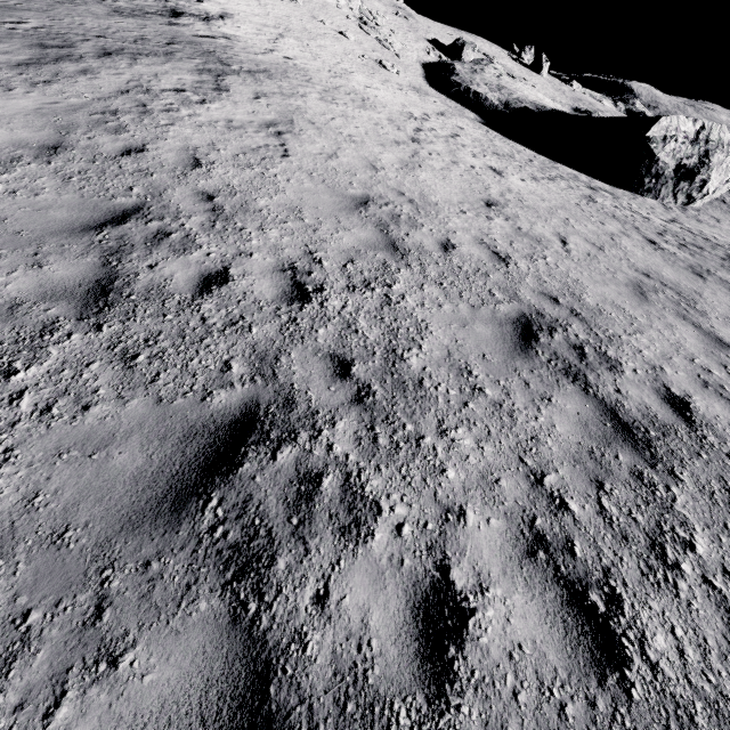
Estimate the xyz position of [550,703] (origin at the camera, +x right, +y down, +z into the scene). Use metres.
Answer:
(1.04, 1.91, 2.06)

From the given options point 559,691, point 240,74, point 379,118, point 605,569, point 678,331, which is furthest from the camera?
point 379,118

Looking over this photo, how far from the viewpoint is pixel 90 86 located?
793 cm

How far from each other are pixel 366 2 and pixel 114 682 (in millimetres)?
49998

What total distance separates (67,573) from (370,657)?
1831 mm

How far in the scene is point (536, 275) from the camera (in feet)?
21.7

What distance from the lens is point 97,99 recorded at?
7.54 metres

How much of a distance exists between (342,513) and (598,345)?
446 centimetres

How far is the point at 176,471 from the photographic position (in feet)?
8.85

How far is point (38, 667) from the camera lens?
184 cm

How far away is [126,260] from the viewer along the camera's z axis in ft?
14.4

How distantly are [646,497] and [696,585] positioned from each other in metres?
0.71

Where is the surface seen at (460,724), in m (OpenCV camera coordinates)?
(0.50, 1.90, 1.93)

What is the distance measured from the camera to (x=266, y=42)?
59.1 ft

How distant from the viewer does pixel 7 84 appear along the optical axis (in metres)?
7.14

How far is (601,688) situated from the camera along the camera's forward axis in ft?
7.04

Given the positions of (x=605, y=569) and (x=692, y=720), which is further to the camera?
(x=605, y=569)

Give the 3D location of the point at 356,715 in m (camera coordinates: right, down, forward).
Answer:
(-0.04, 1.81, 1.89)

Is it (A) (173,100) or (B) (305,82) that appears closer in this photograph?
(A) (173,100)

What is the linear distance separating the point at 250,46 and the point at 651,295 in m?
18.4

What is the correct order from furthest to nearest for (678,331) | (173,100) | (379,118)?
1. (379,118)
2. (173,100)
3. (678,331)

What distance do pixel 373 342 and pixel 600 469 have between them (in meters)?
2.56

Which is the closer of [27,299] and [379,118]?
[27,299]
